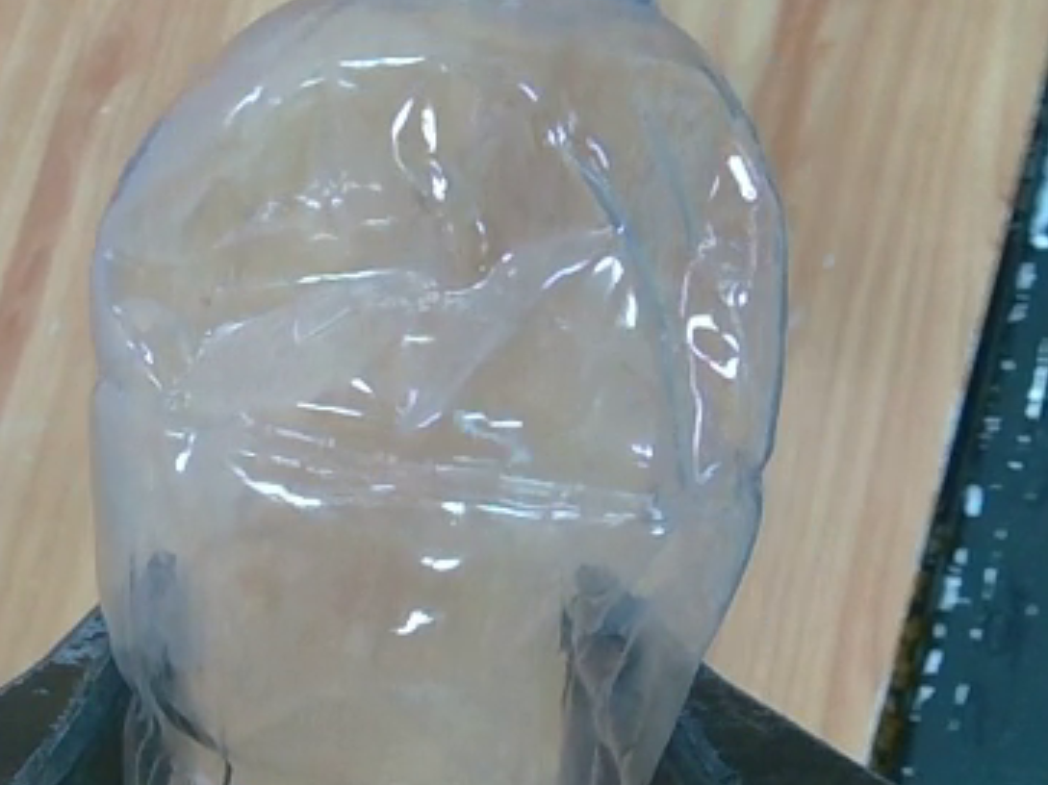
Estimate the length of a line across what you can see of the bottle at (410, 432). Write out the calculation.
Real size ≈ 5.3 cm
Edges: (93, 432), (772, 432)
Size in the image = 772 - 93 = 679 px
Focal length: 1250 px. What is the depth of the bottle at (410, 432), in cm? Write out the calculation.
Depth = focal length * real size / size in the image = 1250 * 5.3 / 679 = 9.8 cm
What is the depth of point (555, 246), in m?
0.09
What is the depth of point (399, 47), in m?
0.09
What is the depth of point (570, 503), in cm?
8.8
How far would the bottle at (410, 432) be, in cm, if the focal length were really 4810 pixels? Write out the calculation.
Depth = focal length * real size / size in the image = 4810 * 5.3 / 679 = 37.5 cm
